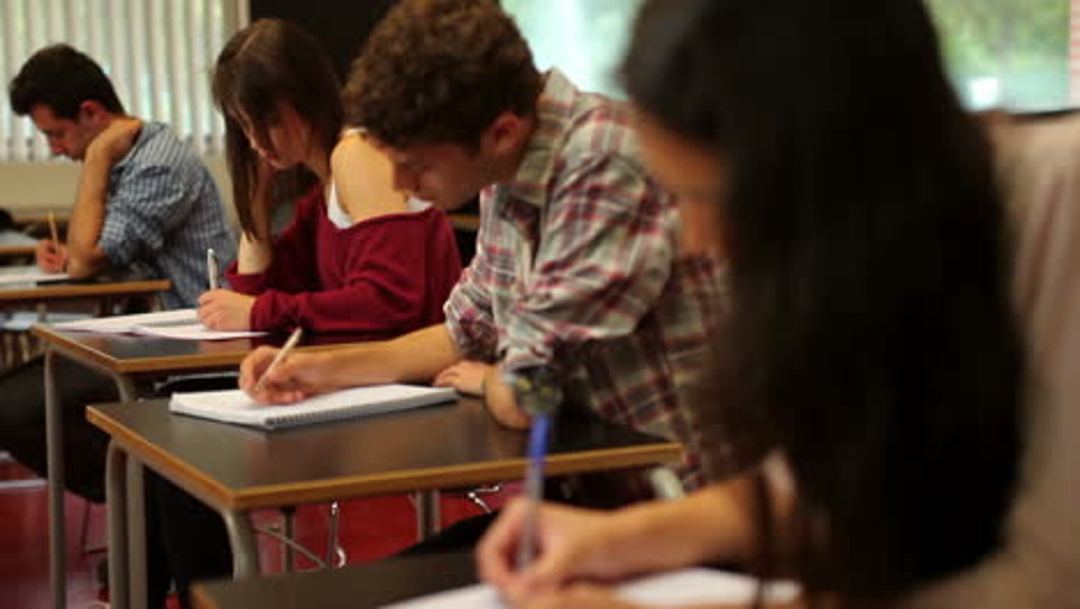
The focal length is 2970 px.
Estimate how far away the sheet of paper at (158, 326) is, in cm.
530.3
